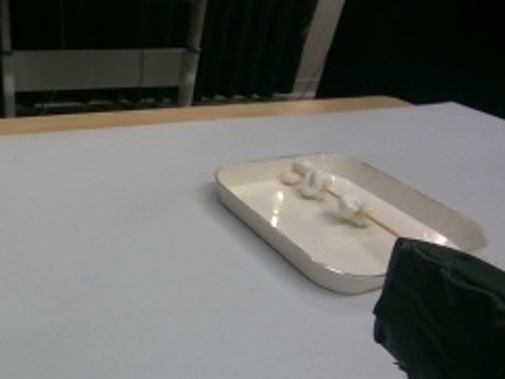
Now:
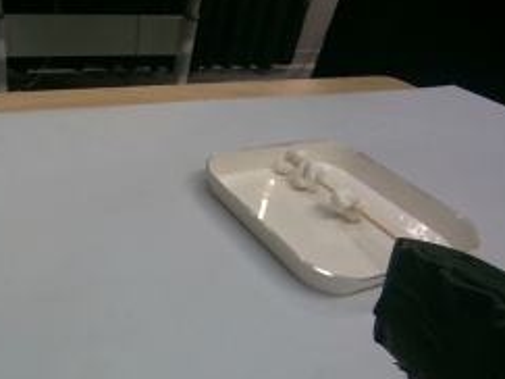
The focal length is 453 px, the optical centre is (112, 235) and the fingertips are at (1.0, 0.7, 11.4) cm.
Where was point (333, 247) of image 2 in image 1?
[342, 249]
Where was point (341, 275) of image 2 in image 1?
[353, 274]
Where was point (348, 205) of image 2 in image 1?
[355, 209]
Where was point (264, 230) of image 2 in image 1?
[276, 235]
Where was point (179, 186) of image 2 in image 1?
[189, 197]
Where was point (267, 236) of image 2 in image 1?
[277, 240]
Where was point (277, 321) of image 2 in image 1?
[291, 319]
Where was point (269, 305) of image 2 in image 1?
[282, 303]
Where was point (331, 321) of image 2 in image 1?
[343, 319]
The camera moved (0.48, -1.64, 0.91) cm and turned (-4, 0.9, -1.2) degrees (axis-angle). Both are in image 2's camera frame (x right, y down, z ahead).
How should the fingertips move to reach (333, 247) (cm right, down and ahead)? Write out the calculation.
In image 1: (342, 249)
Lens distortion: small
Without the rotation = (342, 249) rotated by (4, -0.9, 1.2) degrees = (333, 222)
Shift in y = 222 − 247 = -25 px
Pixels from centre = 222 − 235 = -13 px
Depth = (focal length × move down − pixels from centre × move ahead) / shift = (453 × (-1.64) − (-13) × 0.91) / (-25) = (-742.92 − (-11.83)) / (-25) = -731.09 / (-25) = 29.2 cm
Right of the camera = (x − centre x) × depth / focal length = (333 − 112) × 29.2 / 453 = 14.2 cm
Down from the camera = (y − centre y) × depth / focal length = (247 − 235) × 29.2 / 453 = 0.8 cm
Offset = (right, down, depth) − fingertips = (14.2, 0.8, 29.2) − (1.0, 0.7, 11.4) = (13.2, 0.1, 17.8) cm
Between the fingers? no
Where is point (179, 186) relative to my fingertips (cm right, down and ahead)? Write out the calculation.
In image 1: (189, 197)
Lens distortion: small
Without the rotation = (189, 197) rotated by (4, -0.9, 1.2) degrees = (183, 167)
Shift in y = 167 − 186 = -19 px
Pixels from centre = 167 − 235 = -68 px
Depth = (focal length × move down − pixels from centre × move ahead) / shift = (453 × (-1.64) − (-68) × 0.91) / (-19) = (-742.92 − (-61.88)) / (-19) = -681.04 / (-19) = 35.8 cm
Right of the camera = (x − centre x) × depth / focal length = (179 − 112) × 35.8 / 453 = 5.3 cm
Down from the camera = (y − centre y) × depth / focal length = (186 − 235) × 35.8 / 453 = -3.9 cm
Offset = (right, down, depth) − fingertips = (5.3, -3.9, 35.8) − (1.0, 0.7, 11.4) = (4.3, -4.6, 24.4) cm
Between the fingers? no
